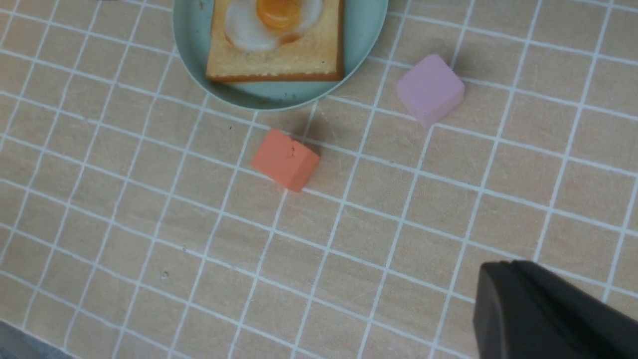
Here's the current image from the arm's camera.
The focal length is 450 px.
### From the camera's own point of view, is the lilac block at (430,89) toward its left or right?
right

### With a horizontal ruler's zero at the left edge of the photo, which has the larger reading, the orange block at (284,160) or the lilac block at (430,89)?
the lilac block

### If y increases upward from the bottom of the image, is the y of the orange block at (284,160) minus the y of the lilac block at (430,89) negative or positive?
negative

